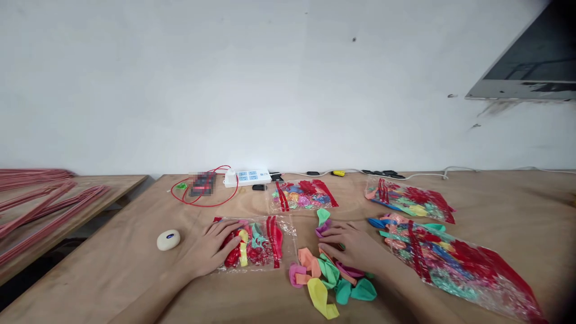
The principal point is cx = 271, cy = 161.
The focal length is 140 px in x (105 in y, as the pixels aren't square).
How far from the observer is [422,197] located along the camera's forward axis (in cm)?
49.2

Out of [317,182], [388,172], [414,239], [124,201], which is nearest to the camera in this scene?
[414,239]

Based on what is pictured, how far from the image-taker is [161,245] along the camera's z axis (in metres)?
0.354

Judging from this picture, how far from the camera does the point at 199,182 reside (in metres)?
0.603

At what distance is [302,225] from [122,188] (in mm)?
710

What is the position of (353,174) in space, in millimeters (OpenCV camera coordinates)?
(389, 80, 677)

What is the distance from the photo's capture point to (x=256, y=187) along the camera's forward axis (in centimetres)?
56.8

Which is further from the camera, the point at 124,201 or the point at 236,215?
the point at 124,201

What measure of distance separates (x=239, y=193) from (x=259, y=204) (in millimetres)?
99

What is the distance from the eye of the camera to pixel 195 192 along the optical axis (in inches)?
21.81

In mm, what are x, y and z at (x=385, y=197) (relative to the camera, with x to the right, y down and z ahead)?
(394, 167, 495)

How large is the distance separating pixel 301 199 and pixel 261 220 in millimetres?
160

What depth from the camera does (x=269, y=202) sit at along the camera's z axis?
1.616ft

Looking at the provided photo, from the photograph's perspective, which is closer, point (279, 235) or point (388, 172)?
point (279, 235)

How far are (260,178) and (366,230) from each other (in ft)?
1.346

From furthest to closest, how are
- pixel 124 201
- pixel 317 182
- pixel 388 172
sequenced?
pixel 124 201 → pixel 388 172 → pixel 317 182

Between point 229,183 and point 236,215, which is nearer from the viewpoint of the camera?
point 236,215

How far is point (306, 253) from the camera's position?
348 millimetres

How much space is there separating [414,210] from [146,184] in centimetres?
113.8

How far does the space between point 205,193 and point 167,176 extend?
9.15 inches

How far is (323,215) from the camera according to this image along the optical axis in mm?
451

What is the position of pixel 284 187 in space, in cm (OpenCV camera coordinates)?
(4.7, 12.8, 53.1)

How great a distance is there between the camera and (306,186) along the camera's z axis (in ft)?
1.725
